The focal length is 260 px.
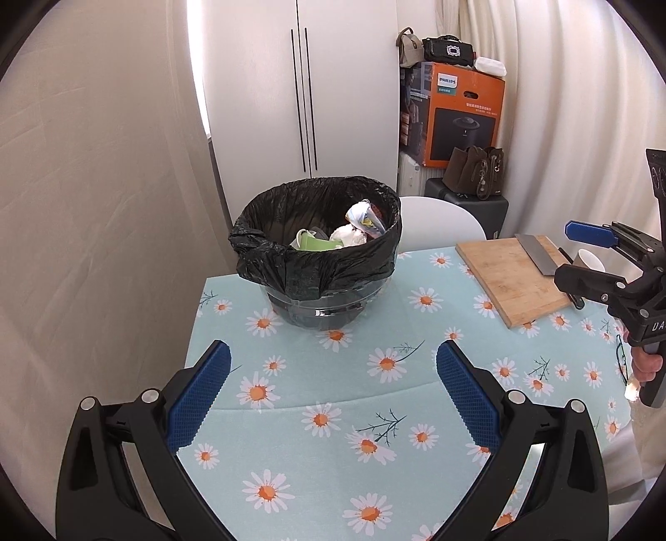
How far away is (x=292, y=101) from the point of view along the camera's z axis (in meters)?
1.047

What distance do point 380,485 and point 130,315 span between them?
61.8cm

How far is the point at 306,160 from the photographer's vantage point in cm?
126.8

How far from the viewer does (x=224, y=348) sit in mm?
104

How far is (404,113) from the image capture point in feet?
3.823

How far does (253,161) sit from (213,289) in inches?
37.28

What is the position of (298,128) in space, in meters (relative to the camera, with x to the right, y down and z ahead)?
(-0.171, -0.715, 1.145)

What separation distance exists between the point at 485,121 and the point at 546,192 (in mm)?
460

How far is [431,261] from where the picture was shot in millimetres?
546

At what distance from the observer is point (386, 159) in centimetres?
131.8

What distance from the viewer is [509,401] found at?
61mm

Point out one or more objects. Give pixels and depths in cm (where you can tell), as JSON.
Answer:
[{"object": "green carton", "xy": [318, 244]}, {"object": "knife", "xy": [537, 254], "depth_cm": 51.1}, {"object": "orange box", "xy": [462, 117], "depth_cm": 92.3}, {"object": "printed wrapper", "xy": [365, 216], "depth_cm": 36.0}, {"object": "daisy cloth", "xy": [333, 400], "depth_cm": 33.3}, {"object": "white wardrobe", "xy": [304, 83], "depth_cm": 99.1}]

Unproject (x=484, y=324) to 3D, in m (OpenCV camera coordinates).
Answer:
(0.281, 0.100, 0.408)

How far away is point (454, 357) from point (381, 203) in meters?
0.359

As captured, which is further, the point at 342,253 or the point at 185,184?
the point at 185,184

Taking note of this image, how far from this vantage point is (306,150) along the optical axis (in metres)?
1.229

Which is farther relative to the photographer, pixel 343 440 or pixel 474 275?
pixel 474 275
